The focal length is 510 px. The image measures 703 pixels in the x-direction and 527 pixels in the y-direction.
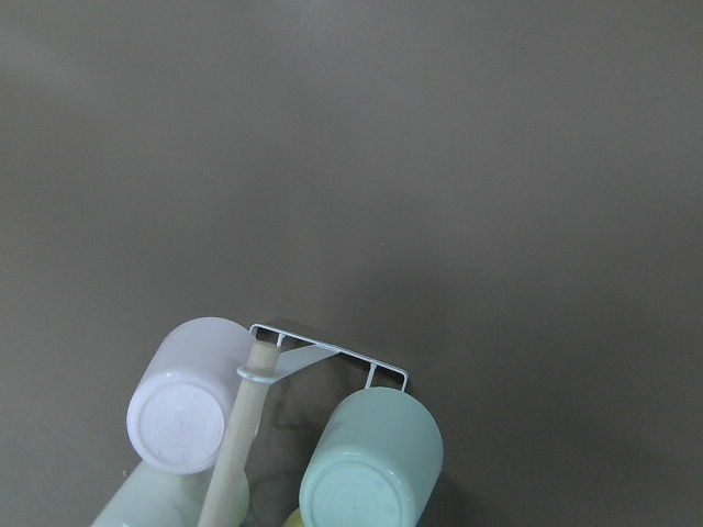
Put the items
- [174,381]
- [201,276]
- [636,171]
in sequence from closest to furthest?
[174,381], [636,171], [201,276]

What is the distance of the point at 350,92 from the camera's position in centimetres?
43.6

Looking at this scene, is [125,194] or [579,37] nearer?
[579,37]

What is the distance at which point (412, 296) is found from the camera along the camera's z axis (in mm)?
410

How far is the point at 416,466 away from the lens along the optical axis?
25.4 cm

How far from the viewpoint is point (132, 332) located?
1.509 feet

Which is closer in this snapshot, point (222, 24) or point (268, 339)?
point (268, 339)

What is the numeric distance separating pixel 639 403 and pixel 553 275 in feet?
0.358

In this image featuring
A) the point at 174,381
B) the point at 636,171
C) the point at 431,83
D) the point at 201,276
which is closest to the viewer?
the point at 174,381

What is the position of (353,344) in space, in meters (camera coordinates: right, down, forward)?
(0.001, 0.063, 0.416)

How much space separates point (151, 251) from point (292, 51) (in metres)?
0.220

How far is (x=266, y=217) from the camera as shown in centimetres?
44.3

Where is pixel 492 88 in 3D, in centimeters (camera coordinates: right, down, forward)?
(11.3, -14.3, 41.0)

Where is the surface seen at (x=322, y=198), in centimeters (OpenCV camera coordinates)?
(-2.5, -5.8, 43.3)

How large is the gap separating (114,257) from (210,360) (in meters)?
0.258

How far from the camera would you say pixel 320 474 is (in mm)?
248

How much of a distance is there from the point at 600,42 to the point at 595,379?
0.258 m

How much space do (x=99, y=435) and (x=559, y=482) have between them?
1.274 feet

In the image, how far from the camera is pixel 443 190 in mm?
412

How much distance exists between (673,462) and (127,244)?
18.68 inches

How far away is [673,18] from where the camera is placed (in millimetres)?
385

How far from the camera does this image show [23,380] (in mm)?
480

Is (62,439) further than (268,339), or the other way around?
(62,439)
